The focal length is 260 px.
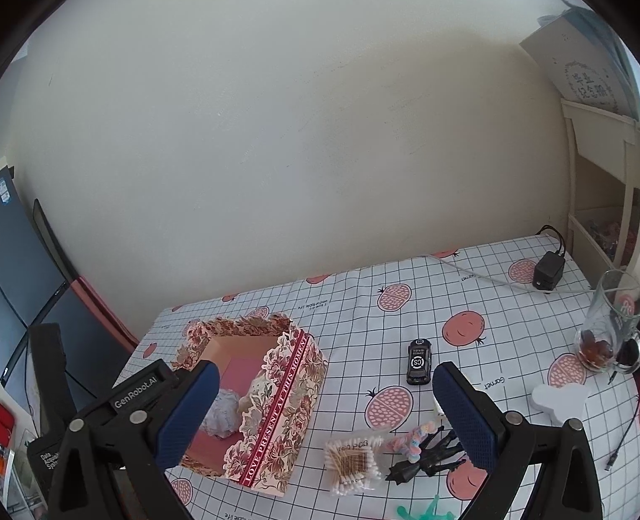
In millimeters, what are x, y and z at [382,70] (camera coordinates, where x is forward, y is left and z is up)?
(378, -112, 360)

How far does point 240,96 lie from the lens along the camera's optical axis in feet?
1.516

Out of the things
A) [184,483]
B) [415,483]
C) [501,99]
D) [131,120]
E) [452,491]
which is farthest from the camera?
[131,120]

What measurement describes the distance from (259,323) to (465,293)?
34.8cm

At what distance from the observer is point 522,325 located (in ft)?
0.947

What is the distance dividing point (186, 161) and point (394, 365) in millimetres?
666

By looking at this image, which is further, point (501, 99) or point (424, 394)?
point (501, 99)

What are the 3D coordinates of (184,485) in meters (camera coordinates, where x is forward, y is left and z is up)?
(0.266, 0.238, -0.375)

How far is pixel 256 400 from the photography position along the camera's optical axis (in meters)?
0.251

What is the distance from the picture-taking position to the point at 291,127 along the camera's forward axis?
19.19 inches

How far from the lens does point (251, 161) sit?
0.552 meters

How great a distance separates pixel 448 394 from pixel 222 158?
2.072ft

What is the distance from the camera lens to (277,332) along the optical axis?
0.383 meters

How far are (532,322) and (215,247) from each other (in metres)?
0.785

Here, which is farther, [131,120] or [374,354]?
[131,120]

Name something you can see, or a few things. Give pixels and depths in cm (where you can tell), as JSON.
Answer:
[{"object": "green clip", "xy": [424, 515]}, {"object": "pastel braided band", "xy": [416, 440]}, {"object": "floral cardboard box", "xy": [286, 394], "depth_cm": 28.9}, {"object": "crumpled white paper ball", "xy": [223, 415], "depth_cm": 31.6}, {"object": "black figurine", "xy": [428, 456], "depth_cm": 19.6}, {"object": "small black phone", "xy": [419, 361], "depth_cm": 30.2}]

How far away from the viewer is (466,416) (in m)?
0.069

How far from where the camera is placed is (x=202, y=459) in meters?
0.305
